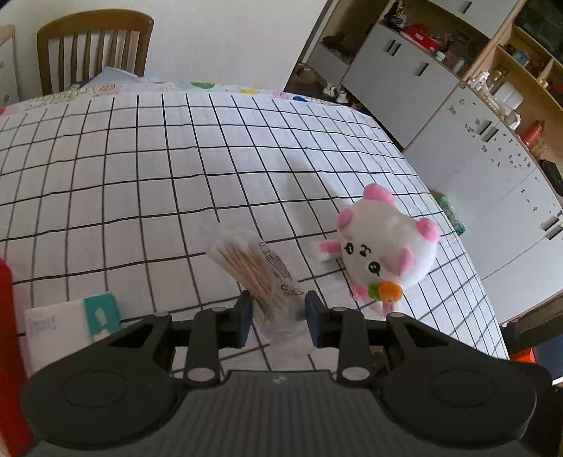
Q: Is the distance from the camera to point (325,357) smaller than the distance from the camera to point (337,26)? Format: JSON
A: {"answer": true}
Q: Tell me which of point (255,64) and point (258,273) is more distant from the lens. Format: JSON
A: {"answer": "point (255,64)"}
Q: Next: depth of point (453,199) minus depth of point (311,302). I need it in centimeters. Format: JSON
A: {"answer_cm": 155.3}
Q: How far apart are point (453,199) and point (214,55) in real space, point to point (centimeters)? Format: JSON
A: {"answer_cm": 184.6}
Q: From point (325,357), how far is point (337,26) (centimeters)? Format: JSON
A: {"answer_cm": 321.6}
Q: What is the depth value of point (214,55) (centimeters)? Format: JSON
A: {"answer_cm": 91.0}
